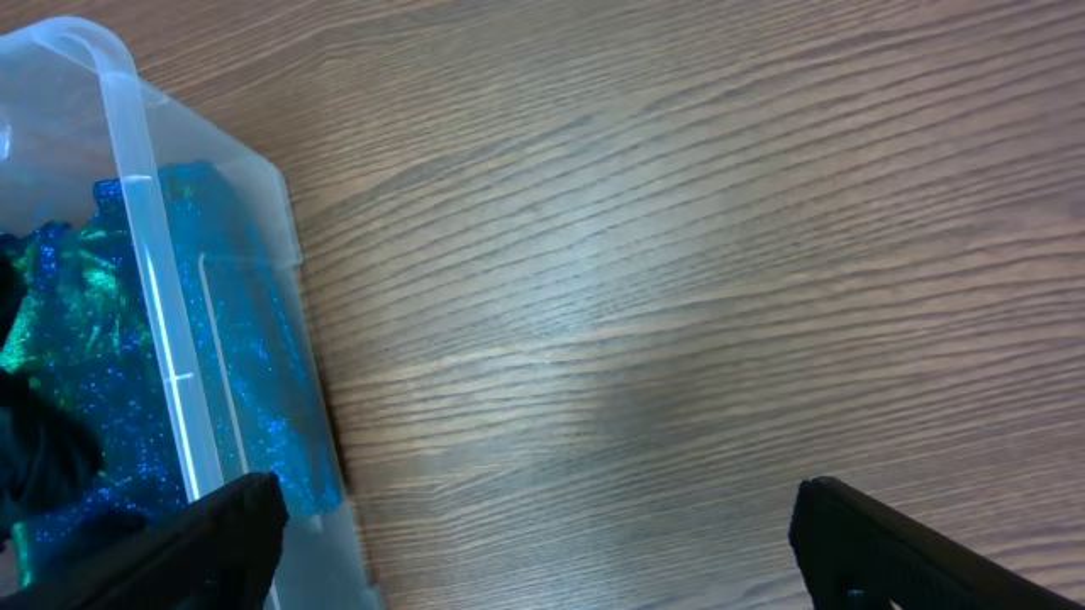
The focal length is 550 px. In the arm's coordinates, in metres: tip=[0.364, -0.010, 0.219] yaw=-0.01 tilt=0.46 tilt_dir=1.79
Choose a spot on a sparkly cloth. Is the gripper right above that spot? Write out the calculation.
Sparkly cloth: pixel (80, 341)
Where the gripper would land: (582, 369)
Gap right in the image ≈ -0.270 m
Gap up in the image ≈ 0.014 m
Image right, in the arm's axes = (cos(yaw), sin(yaw)) = (cos(-0.01), sin(-0.01)) = (1.000, -0.010)
Image up, in the arm's axes = (-sin(yaw), cos(yaw)) = (0.010, 1.000)
Move = gap right · image right + gap up · image up = -0.270 · (1.000, -0.010) + 0.014 · (0.010, 1.000) = (-0.270, 0.017) m
New position = tip + move = (0.364, -0.010) + (-0.270, 0.017) = (0.094, 0.007) m
Distance to move = √((-0.270)² + 0.017²) = 0.271 m
Lined up (within 0.02 m)? 0.271 ≥ 0.02, so no
